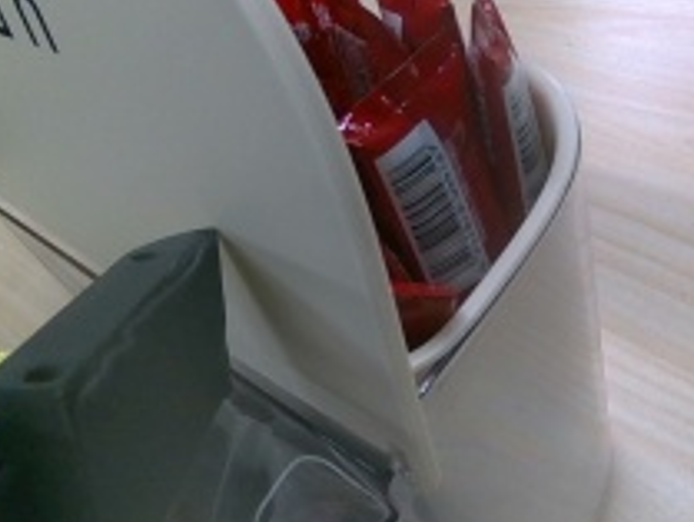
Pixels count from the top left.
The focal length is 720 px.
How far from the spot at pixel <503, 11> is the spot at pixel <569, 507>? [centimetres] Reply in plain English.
The distance of the spot at pixel <569, 507> from the spot at pixel <503, 11> is about 31.0 cm.
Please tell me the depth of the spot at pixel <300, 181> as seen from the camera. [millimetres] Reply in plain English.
Seen from the camera, the spot at pixel <300, 181> lies at a depth of 74 mm.
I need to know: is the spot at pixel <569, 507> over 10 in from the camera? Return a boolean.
false
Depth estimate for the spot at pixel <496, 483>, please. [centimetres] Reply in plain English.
The spot at pixel <496, 483> has a depth from the camera of 13.4 cm.
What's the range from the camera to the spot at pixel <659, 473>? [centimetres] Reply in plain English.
In this image, the depth of the spot at pixel <659, 473> is roughly 21.2 cm.
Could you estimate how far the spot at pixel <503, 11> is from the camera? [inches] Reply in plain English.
The spot at pixel <503, 11> is at a depth of 16.0 in.
